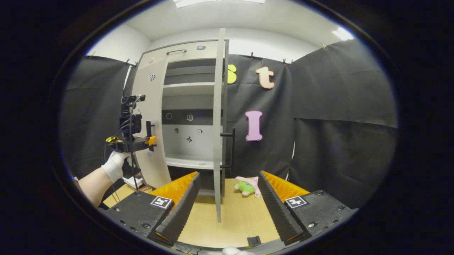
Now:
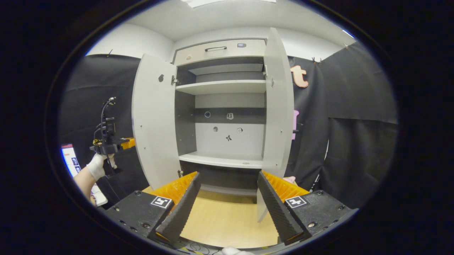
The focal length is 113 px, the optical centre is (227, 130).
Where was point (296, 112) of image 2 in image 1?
[259, 113]
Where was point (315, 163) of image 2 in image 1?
[283, 163]
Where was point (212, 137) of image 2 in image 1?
[173, 138]
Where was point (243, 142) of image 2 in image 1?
[203, 143]
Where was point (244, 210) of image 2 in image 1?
[210, 210]
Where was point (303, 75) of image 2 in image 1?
[270, 76]
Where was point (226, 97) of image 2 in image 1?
[186, 99]
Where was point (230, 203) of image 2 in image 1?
[195, 203]
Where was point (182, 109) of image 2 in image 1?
hidden
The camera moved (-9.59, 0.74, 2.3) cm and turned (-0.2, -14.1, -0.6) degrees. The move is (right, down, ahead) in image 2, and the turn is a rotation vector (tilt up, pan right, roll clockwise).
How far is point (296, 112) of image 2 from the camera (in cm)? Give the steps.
In image 1: (259, 113)
Lens distortion: too large to triangulate
Depth by eye ≈ 93.6 cm
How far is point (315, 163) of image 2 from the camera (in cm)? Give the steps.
In image 1: (283, 163)
Lens distortion: too large to triangulate
Depth by eye ≈ 93.6 cm
